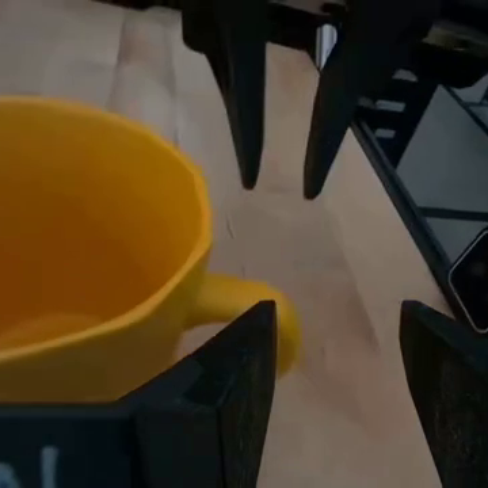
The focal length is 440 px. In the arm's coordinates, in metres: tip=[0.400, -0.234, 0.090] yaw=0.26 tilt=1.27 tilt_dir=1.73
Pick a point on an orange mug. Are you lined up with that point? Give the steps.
Orange mug: pixel (41, 283)
Going straight down, the gripper lands at: (264, 479)
Gap right in the picture ≈ -0.093 m
Gap up in the picture ≈ 0.037 m
Picture right, in the arm's axes = (cos(yaw), sin(yaw)) = (cos(0.26), sin(0.26)) = (0.966, 0.257)
Picture up, in the arm's axes = (-sin(yaw), cos(yaw)) = (-0.257, 0.966)
Move = gap right × picture right + gap up × picture up = -0.093 × (0.966, 0.257) + 0.037 × (-0.257, 0.966) = (-0.099, 0.012) m
Target = tip + move = (0.400, -0.234) + (-0.099, 0.012) = (0.301, -0.222) m
Length of the move = √((-0.099)² + 0.012²) = 0.100 m
Lined up (within 0.02 m)? 0.100 ≥ 0.02, so no
